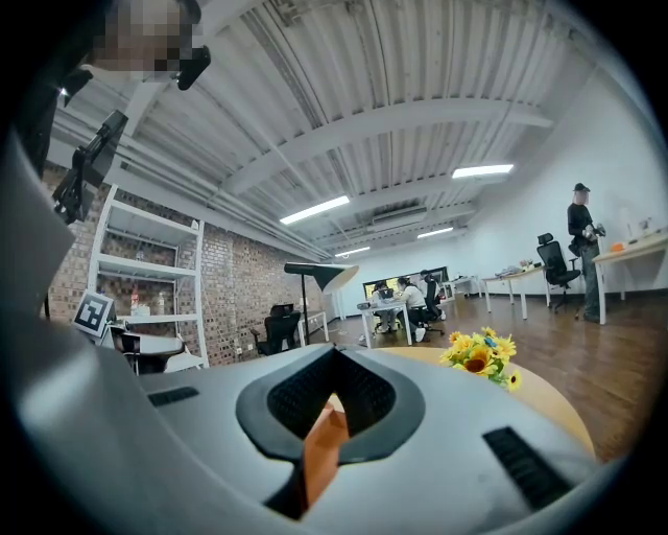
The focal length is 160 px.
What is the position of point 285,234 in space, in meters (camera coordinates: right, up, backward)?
(-1.143, 0.737, -3.556)

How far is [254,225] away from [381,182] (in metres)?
2.556

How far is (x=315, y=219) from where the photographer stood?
3.580m

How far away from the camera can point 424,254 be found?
4649 millimetres

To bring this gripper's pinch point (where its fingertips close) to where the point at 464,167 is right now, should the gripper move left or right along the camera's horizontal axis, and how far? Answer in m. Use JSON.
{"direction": "right", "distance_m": 1.717}

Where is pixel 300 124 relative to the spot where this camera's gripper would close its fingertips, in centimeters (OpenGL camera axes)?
(-38.4, 167.3, -131.7)

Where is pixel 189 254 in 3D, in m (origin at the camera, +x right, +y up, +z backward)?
(-1.956, 0.156, -1.676)

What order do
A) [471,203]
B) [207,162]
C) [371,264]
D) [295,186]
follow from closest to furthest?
[207,162] < [295,186] < [471,203] < [371,264]

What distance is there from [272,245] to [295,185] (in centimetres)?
155.5

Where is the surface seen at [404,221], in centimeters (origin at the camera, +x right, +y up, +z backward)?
(174.3, 111.6, -362.7)

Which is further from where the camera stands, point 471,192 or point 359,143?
point 471,192

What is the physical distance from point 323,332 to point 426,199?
13.873 ft

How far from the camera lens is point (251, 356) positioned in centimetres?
220.8

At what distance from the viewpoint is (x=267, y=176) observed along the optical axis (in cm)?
187.5

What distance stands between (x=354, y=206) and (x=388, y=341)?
2762 millimetres

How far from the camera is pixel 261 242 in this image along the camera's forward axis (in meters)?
3.197

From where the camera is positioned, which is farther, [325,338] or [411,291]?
[325,338]

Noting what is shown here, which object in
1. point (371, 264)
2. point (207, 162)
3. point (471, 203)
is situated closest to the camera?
point (207, 162)

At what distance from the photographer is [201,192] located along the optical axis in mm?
1717

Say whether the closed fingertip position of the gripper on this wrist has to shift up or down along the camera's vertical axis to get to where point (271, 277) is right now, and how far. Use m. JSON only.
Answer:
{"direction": "down", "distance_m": 0.195}

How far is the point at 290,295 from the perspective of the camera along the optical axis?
3.699 meters

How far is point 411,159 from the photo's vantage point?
210.3 centimetres

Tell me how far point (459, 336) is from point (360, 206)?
3083mm

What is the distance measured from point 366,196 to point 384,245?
211.7 centimetres

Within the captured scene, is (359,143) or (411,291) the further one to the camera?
(411,291)

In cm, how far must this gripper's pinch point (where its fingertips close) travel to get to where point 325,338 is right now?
390.7

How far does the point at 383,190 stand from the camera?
287.8 cm
